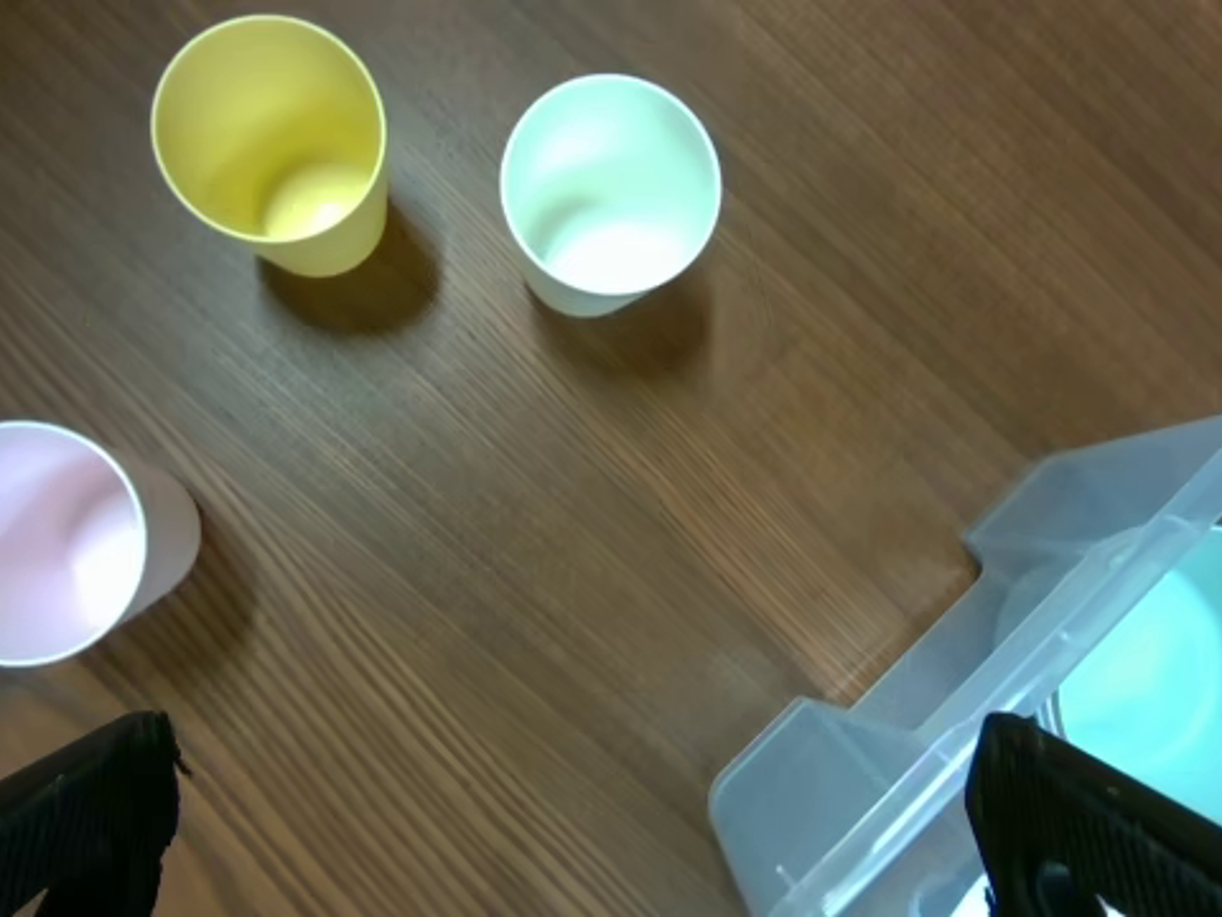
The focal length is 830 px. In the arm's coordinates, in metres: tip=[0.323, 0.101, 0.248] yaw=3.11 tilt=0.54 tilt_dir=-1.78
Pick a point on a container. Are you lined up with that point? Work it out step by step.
Container: pixel (808, 811)
Going straight down, the gripper lands at: (512, 582)
Error right in the image ≈ 0.112 m
Error up in the image ≈ -0.083 m
Image right, in the arm's axes = (cos(yaw), sin(yaw)) = (cos(3.11), sin(3.11)) = (-1.000, 0.032)
Image up, in the arm's axes = (-sin(yaw), cos(yaw)) = (-0.032, -1.000)
Move = error right × image right + error up × image up = 0.112 × (-1.000, 0.032) + (-0.083) × (-0.032, -1.000) = (-0.109, 0.087) m
Goal = tip + move = (0.323, 0.101) + (-0.109, 0.087) = (0.214, 0.188) m
Length of the move = √((-0.109)² + 0.087²) = 0.139 m
Lined up (within 0.02 m)? 0.139 ≥ 0.02, so no
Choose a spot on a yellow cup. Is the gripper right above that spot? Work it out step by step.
Yellow cup: pixel (268, 113)
Going straight down, the gripper lands at: (512, 582)
Error right in the image ≈ -0.097 m
Error up in the image ≈ 0.182 m
Image right, in the arm's axes = (cos(yaw), sin(yaw)) = (cos(3.11), sin(3.11)) = (-1.000, 0.032)
Image up, in the arm's axes = (-sin(yaw), cos(yaw)) = (-0.032, -1.000)
Move = error right × image right + error up × image up = -0.097 × (-1.000, 0.032) + 0.182 × (-0.032, -1.000) = (0.091, -0.185) m
Goal = tip + move = (0.323, 0.101) + (0.091, -0.185) = (0.414, -0.084) m
Length of the move = √(0.091² + (-0.185)²) = 0.206 m
Lined up (within 0.02 m)? 0.206 ≥ 0.02, so no
